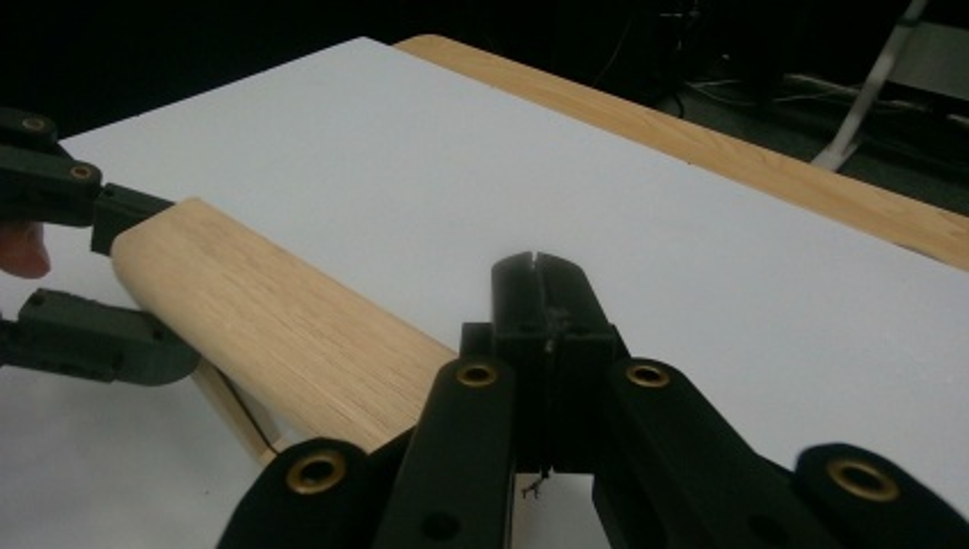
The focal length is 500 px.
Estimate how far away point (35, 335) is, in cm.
11.8
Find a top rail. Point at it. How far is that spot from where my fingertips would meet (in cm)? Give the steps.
Where the fingertips would meet: at (523, 303), depth ≈ 11.2 cm
Top rail: at (275, 328), depth ≈ 10.4 cm
Forward = object depth - fingertip depth = 10.4 - 11.2 = -0.8 cm
Right of the fingertips ≈ -5.2 cm
Down from the fingertips ≈ 0.5 cm
Total distance = sqrt(forward^2 + right^2 + down^2) = sqrt((-0.8)^2 + (-5.2)^2 + 0.5^2) = 5.3 cm
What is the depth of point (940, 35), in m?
1.313
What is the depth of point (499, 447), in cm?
5.8
